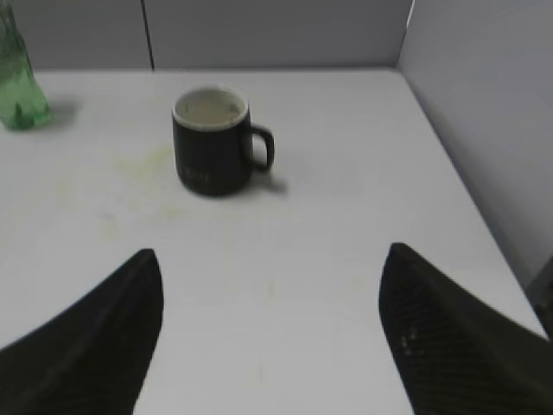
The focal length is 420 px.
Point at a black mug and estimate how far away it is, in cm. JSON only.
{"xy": [213, 131], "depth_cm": 41.5}
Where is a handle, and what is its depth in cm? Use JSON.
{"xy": [260, 131], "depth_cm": 44.1}
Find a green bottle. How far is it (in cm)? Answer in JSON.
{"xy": [23, 104], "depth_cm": 52.8}
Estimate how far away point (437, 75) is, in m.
0.593
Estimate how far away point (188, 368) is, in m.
0.342
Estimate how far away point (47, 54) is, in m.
0.623
